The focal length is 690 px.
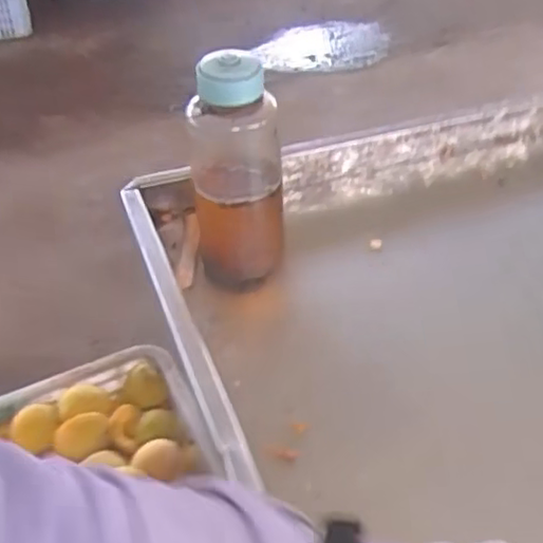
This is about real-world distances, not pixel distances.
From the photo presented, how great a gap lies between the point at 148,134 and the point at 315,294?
48.23 inches

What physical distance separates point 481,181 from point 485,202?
5.8 cm

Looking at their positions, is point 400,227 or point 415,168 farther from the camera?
point 415,168

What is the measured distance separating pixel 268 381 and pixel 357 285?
16.6 cm

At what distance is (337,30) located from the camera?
2382 mm

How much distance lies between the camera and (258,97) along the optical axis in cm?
64.6

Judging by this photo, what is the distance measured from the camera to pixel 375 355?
68.7 cm

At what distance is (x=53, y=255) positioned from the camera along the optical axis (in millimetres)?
1559

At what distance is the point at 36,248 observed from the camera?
5.211 feet

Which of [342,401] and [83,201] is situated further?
[83,201]

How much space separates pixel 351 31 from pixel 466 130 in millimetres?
1595

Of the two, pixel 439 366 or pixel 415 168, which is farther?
pixel 415 168

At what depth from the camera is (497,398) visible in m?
0.637

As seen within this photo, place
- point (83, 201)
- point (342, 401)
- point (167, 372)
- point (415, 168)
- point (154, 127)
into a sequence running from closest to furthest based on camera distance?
point (342, 401) < point (167, 372) < point (415, 168) < point (83, 201) < point (154, 127)

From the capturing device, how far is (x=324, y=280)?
2.513 ft

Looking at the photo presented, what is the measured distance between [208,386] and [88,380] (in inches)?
12.58

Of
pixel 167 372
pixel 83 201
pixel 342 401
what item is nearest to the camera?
pixel 342 401

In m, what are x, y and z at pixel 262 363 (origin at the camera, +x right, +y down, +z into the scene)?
(-0.008, 0.089, 0.673)

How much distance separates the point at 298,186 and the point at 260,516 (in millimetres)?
630

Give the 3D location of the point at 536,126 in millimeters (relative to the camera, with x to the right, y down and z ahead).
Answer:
(380, -208, 973)

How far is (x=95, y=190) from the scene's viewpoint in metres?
1.655

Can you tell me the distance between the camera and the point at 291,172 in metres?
0.896

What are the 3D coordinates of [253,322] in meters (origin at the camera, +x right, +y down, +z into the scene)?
(-0.019, 0.053, 0.723)
